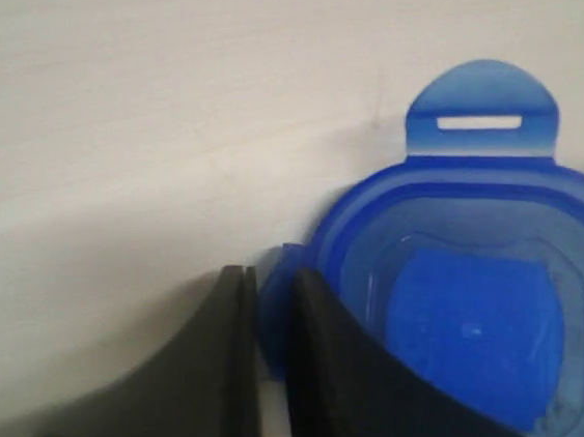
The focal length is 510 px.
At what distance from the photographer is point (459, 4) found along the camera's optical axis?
156 millimetres

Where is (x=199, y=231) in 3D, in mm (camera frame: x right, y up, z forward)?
(-24, -3, 130)

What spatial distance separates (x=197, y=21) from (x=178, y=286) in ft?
0.23

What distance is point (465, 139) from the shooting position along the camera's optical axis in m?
0.15

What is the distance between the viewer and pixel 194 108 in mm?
133

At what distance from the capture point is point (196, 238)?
0.426ft

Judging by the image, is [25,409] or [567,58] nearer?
[25,409]

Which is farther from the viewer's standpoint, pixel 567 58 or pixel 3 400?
pixel 567 58

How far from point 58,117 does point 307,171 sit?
0.212ft

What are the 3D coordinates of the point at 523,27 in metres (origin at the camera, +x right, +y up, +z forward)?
(0.072, 0.060, 0.160)

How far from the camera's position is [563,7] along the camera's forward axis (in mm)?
165

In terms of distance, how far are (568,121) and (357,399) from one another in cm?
13.2

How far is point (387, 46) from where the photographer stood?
0.488 feet

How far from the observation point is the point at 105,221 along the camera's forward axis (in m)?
0.12

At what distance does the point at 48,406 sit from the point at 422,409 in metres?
0.09

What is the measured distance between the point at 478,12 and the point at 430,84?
3.0 cm

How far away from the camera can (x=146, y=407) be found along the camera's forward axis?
63 mm

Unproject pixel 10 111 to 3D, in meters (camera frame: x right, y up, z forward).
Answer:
(-0.068, 0.026, 0.123)

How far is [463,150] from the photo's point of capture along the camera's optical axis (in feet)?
0.49
